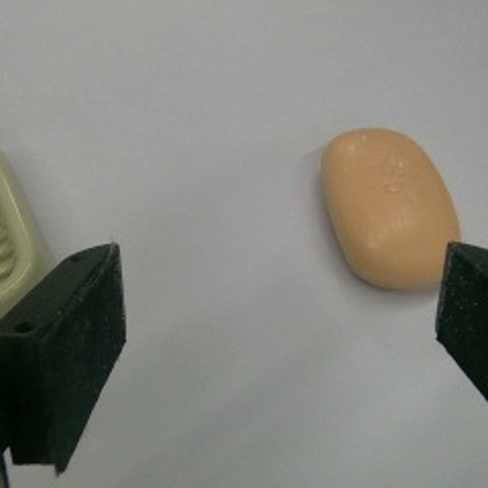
Question: Find the true width of the soap bar. (in mm) Digits only.
Answer: 55

